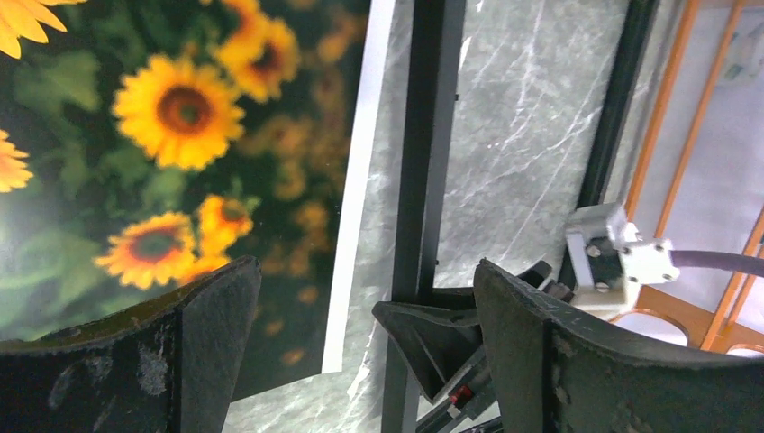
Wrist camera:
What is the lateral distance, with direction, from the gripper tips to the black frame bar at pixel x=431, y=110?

For the black frame bar at pixel x=431, y=110: 3.7 centimeters right.

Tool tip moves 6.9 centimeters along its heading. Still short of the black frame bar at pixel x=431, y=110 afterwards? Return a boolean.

True

